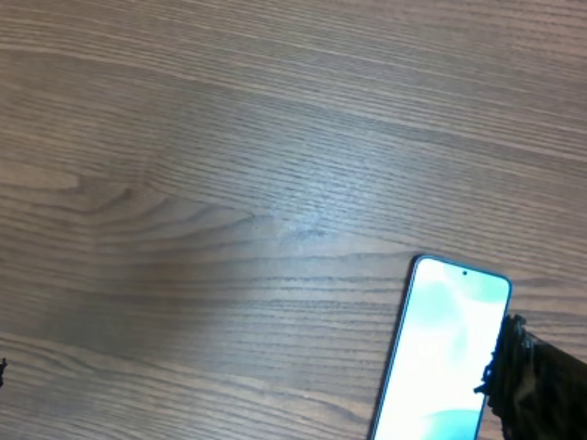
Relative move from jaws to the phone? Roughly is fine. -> I'd say 15 cm right, 23 cm down and 17 cm forward.
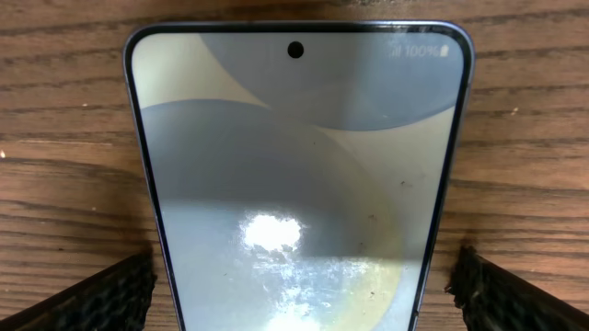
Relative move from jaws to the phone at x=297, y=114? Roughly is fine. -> I'd say 0 cm right, 5 cm up and 0 cm back.
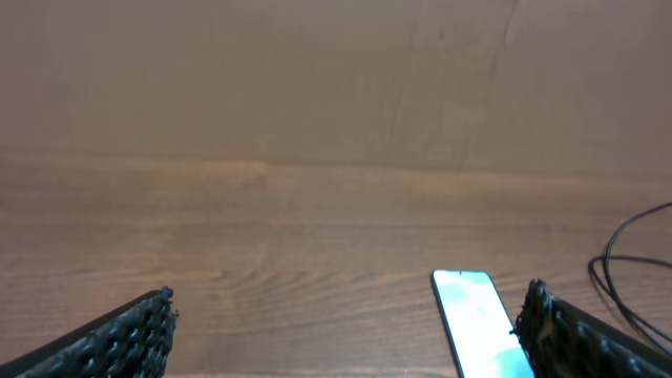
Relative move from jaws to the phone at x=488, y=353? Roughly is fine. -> I'd say 16 cm right, 23 cm down and 17 cm forward.
